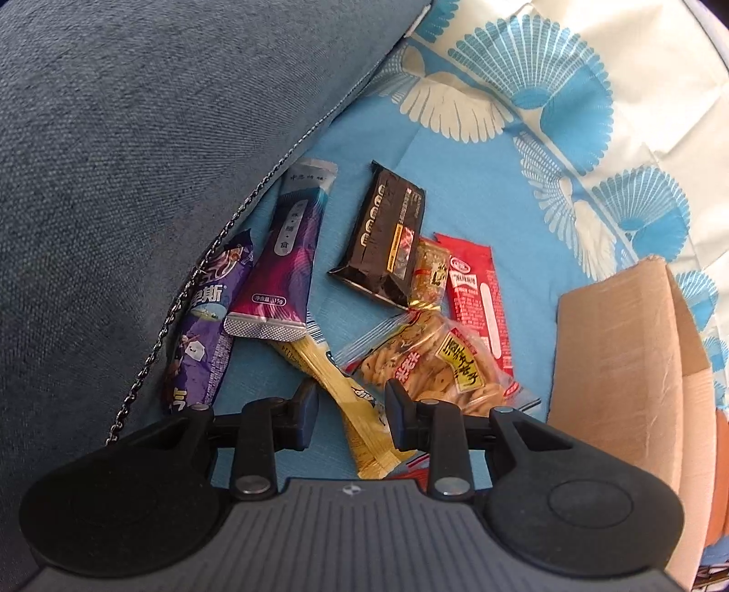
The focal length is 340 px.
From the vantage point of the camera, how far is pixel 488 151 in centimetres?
35.2

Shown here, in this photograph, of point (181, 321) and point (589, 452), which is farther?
point (181, 321)

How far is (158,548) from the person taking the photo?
3.8cm

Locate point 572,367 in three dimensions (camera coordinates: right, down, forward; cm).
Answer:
(20.0, 5.7, 26.2)

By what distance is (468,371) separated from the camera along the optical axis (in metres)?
0.175

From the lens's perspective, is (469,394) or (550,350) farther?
(550,350)

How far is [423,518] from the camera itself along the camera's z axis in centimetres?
5.1

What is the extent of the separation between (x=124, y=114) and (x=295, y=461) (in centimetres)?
16.9

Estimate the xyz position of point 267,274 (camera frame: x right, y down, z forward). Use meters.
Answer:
(-0.044, -0.016, 0.169)

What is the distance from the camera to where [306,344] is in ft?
0.531

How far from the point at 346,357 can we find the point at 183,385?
0.095 meters

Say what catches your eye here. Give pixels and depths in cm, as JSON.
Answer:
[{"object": "gold candy", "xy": [428, 273], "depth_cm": 23.0}, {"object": "purple stick pack", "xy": [287, 255], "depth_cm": 17.9}, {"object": "long red packet", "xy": [478, 296], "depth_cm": 25.1}, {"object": "yellow stick packet", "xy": [364, 437], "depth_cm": 14.7}, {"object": "blue cloth", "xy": [455, 150], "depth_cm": 32.7}, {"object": "black packet", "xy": [387, 241], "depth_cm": 22.2}]

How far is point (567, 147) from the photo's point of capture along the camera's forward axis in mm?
377

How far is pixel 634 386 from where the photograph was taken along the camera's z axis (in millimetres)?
189

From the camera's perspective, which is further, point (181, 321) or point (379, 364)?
point (379, 364)

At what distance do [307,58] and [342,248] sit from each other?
0.425 ft

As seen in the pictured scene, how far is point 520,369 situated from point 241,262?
23.3 cm

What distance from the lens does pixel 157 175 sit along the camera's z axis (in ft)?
0.221
